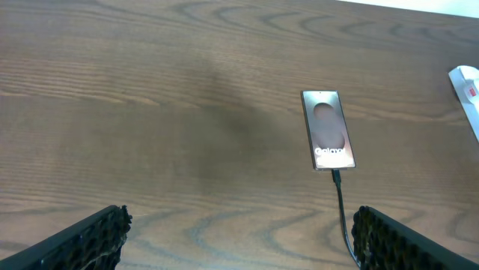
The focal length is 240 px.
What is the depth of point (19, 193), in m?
0.353
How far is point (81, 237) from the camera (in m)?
0.074
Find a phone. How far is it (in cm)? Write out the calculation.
Location: (330, 143)
Edges: (319, 90), (335, 168)
Size in pixels = √((335 − 319)² + (168 − 90)²) = 80 px
Real size ≈ 15.9 cm
Depth = focal length × real size / size in pixels = 240 × 15.9 / 80 = 47.7 cm
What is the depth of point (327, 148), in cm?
45.1
